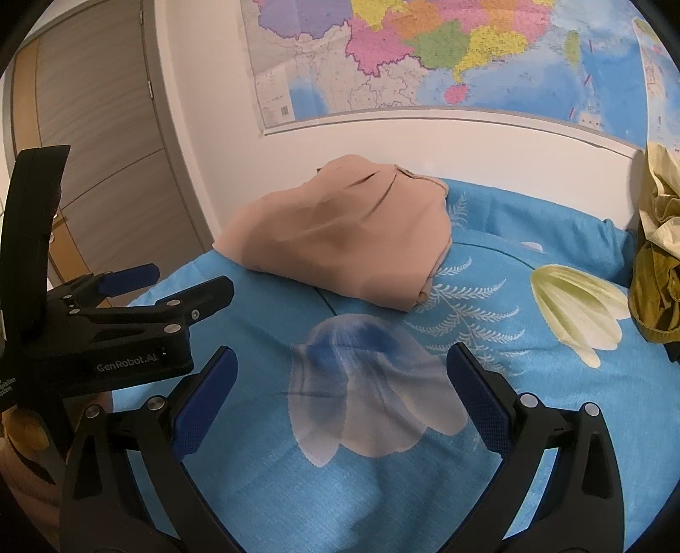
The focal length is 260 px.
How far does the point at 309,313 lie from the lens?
0.24m

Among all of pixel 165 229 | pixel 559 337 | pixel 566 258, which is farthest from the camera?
pixel 165 229

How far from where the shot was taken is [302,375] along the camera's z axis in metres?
0.18

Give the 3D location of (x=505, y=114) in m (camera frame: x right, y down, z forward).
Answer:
(0.184, -0.179, 0.208)

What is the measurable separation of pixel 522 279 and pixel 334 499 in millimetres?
245

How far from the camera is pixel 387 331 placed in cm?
20.9

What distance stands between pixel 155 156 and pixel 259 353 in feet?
3.84

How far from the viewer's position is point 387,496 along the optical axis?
0.349ft

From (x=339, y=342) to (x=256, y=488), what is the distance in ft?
0.43

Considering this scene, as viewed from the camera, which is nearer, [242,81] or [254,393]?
[254,393]

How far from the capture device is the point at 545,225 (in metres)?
0.23

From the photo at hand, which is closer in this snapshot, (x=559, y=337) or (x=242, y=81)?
(x=559, y=337)

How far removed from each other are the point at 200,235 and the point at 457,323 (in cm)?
127.0

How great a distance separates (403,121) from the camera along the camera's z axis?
0.30m

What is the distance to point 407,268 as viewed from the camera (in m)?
0.20

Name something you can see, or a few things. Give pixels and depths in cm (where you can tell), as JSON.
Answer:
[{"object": "blue floral sheet", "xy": [467, 475], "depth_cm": 10.5}, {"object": "folded tan garment", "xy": [340, 242], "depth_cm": 22.3}, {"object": "wooden door", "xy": [97, 140]}]

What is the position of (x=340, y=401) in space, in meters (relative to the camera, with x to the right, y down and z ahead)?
(0.001, 0.084, 0.164)

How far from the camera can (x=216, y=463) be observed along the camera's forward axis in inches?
5.02
